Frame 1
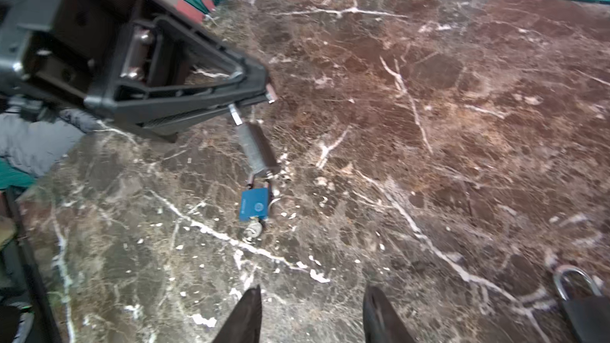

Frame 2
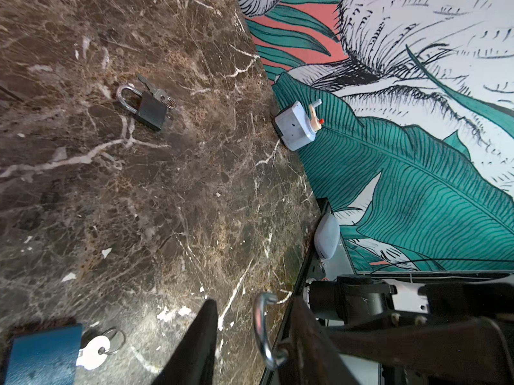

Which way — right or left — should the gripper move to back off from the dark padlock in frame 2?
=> right
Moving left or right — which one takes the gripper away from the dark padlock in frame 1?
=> left
